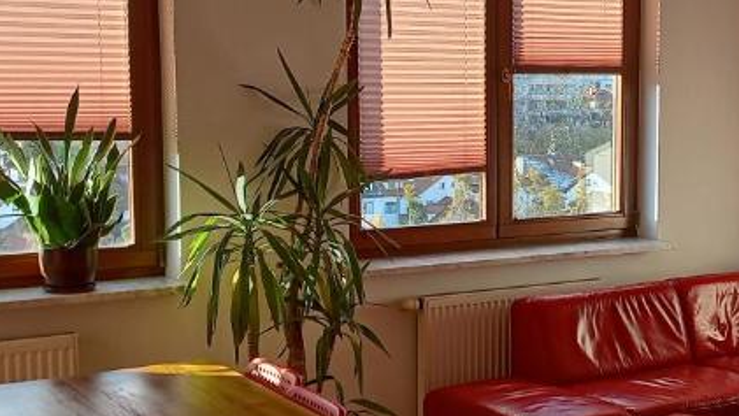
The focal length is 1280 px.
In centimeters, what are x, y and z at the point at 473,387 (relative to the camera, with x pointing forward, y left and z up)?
(525, -43, -74)

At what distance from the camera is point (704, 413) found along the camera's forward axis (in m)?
4.90

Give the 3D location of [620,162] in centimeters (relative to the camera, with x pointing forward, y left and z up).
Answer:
(610, -121, 22)

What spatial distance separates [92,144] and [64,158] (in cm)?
23

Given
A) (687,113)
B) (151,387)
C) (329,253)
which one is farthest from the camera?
(687,113)

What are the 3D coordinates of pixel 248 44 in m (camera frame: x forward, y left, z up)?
(5.03, 0.45, 0.63)

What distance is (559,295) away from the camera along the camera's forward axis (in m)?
5.44

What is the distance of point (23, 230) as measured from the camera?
4.88 m

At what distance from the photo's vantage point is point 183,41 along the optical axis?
16.1 ft

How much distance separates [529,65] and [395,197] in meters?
0.89

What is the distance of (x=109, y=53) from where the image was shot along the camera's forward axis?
196 inches

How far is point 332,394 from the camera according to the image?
17.2 ft

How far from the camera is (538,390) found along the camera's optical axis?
511 centimetres

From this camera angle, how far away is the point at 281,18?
509cm

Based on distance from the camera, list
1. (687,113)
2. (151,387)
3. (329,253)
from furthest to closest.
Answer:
(687,113) > (329,253) > (151,387)

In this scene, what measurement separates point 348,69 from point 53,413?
2.22 meters

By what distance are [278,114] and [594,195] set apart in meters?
1.73

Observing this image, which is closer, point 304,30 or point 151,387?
point 151,387

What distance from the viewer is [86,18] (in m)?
4.93

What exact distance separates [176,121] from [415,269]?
1148mm

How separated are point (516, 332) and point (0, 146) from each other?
2.16m

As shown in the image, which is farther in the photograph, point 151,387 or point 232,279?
point 232,279
